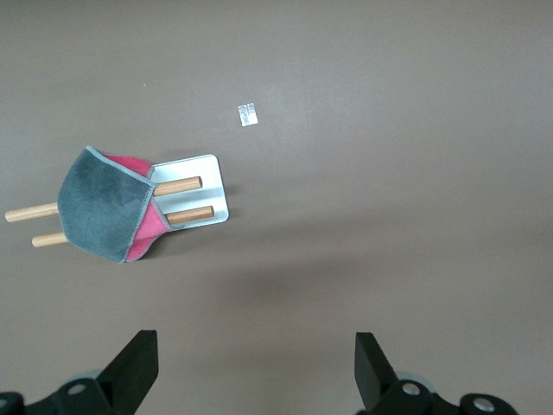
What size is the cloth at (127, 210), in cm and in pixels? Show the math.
Real span ≈ 13.4 cm
Edge pixels: (62, 187), (169, 225)
Apparent span = sqrt((169 - 62)^2 + (225 - 187)^2) = 114 px
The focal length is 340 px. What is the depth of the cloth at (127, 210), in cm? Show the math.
Depth = focal length * real span / apparent span = 340 * 13.4 / 114 = 40.0 cm
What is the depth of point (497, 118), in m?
0.504
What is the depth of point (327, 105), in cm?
50.5
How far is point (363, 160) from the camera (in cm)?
51.6
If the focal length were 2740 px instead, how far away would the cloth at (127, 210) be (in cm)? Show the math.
Depth = focal length * real span / apparent span = 2740 * 13.4 / 114 = 322.1 cm
